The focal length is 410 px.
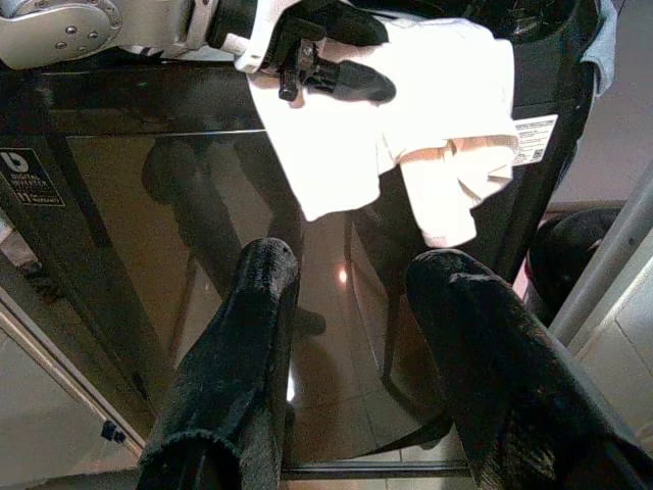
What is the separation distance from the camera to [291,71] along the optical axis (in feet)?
0.876

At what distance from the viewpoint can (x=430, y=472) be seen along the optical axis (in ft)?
2.505

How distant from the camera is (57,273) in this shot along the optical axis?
0.436 meters

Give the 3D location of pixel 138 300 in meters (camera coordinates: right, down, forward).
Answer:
(-0.205, 0.067, 0.458)

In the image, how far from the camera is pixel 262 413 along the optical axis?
5.7cm

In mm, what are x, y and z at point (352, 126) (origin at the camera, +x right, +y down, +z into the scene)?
(22, -83, 298)

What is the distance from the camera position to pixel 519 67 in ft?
1.012

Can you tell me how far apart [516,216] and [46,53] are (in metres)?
0.396

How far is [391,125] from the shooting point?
11.68 inches

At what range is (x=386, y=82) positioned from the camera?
0.288 metres

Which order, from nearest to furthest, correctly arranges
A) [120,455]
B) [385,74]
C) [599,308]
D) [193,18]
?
[193,18] → [385,74] → [599,308] → [120,455]

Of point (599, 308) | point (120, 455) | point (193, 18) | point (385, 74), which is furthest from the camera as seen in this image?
point (120, 455)

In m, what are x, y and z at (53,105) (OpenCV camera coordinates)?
(-0.207, -0.104, 0.317)

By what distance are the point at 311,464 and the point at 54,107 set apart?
0.732 metres

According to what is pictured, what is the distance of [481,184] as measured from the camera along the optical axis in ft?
1.060

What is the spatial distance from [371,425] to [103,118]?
62.1cm

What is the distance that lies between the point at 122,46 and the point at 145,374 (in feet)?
1.497

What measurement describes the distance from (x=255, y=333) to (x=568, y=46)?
352 millimetres

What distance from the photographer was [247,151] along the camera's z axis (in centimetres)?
33.4

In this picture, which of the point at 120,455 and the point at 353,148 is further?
the point at 120,455

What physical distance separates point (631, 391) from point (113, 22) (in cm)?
48.9

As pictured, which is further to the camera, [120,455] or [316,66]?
[120,455]

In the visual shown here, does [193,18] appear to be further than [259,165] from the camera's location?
No
